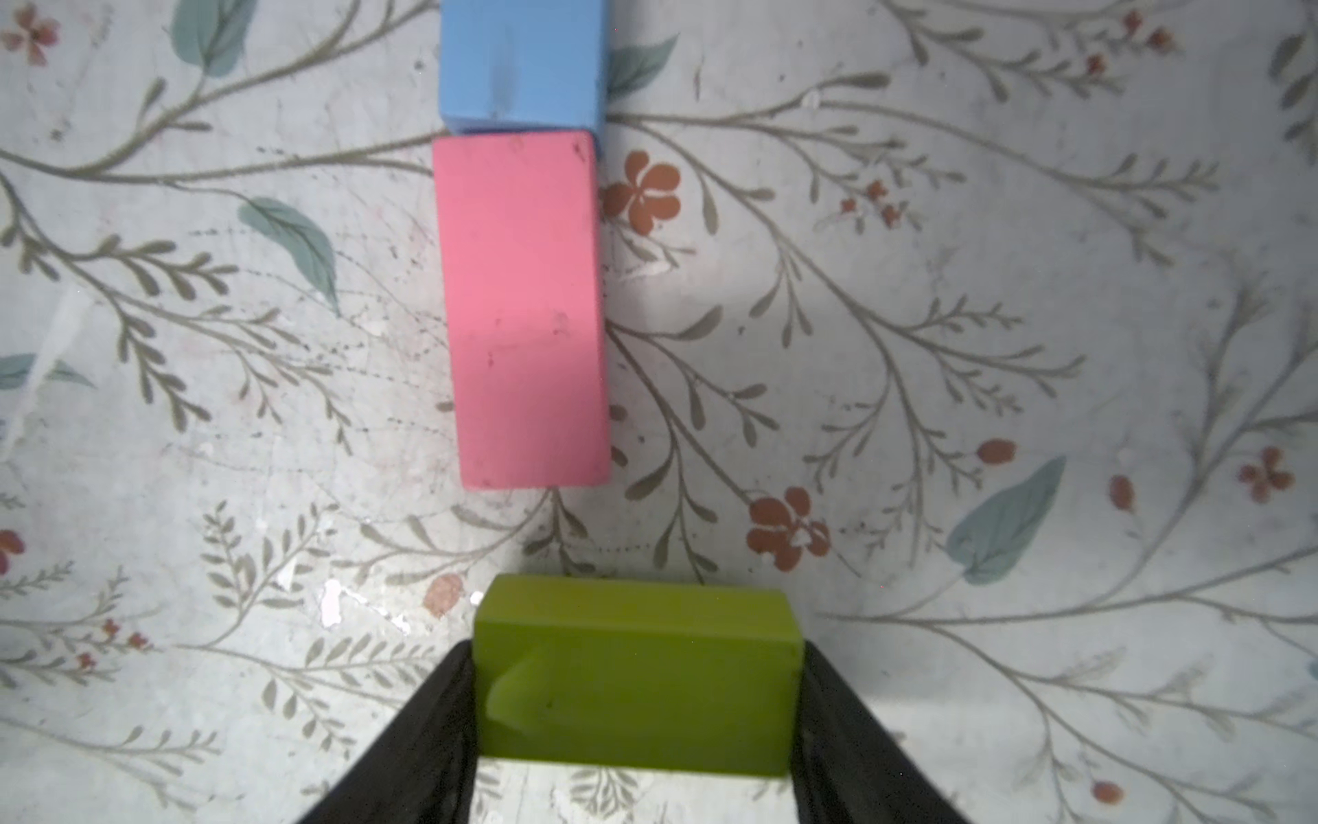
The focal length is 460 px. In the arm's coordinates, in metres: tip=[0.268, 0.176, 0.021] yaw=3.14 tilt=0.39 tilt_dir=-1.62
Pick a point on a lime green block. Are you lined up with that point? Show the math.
Lime green block: at (633, 676)
Going straight down, the gripper lands at: (641, 667)
Gap right in the image ~ -0.001 m
Gap up in the image ~ 0.006 m
Image right, in the arm's axes = (cos(yaw), sin(yaw)) = (cos(3.14), sin(3.14)) = (-1.000, 0.002)
Image up, in the arm's axes = (-sin(yaw), cos(yaw)) = (-0.002, -1.000)
Move = gap right * image right + gap up * image up = -0.001 * (-1.000, 0.002) + 0.006 * (-0.002, -1.000) = (0.001, -0.006) m
Target = tip + move = (0.268, 0.176) + (0.001, -0.006) = (0.269, 0.170) m
Length of the move = sqrt(0.001**2 + (-0.006)**2) = 0.006 m
Lined up (within 0.02 m)? 0.006 < 0.02, so yes
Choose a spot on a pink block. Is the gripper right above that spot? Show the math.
Pink block: at (525, 305)
Going straight down, the gripper lands at: (641, 667)
Gap right in the image ~ -0.021 m
Gap up in the image ~ 0.068 m
Image right, in the arm's axes = (cos(yaw), sin(yaw)) = (cos(3.14), sin(3.14)) = (-1.000, 0.002)
Image up, in the arm's axes = (-sin(yaw), cos(yaw)) = (-0.002, -1.000)
Move = gap right * image right + gap up * image up = -0.021 * (-1.000, 0.002) + 0.068 * (-0.002, -1.000) = (0.021, -0.068) m
Target = tip + move = (0.268, 0.176) + (0.021, -0.068) = (0.289, 0.108) m
Length of the move = sqrt(0.021**2 + (-0.068)**2) = 0.071 m
Lined up (within 0.02 m)? 0.071 >= 0.02, so no
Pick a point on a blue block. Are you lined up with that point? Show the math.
Blue block: at (519, 64)
Going straight down, the gripper lands at: (641, 667)
Gap right in the image ~ -0.021 m
Gap up in the image ~ 0.107 m
Image right, in the arm's axes = (cos(yaw), sin(yaw)) = (cos(3.14), sin(3.14)) = (-1.000, 0.002)
Image up, in the arm's axes = (-sin(yaw), cos(yaw)) = (-0.002, -1.000)
Move = gap right * image right + gap up * image up = -0.021 * (-1.000, 0.002) + 0.107 * (-0.002, -1.000) = (0.021, -0.107) m
Target = tip + move = (0.268, 0.176) + (0.021, -0.107) = (0.289, 0.069) m
Length of the move = sqrt(0.021**2 + (-0.107)**2) = 0.109 m
Lined up (within 0.02 m)? 0.109 >= 0.02, so no
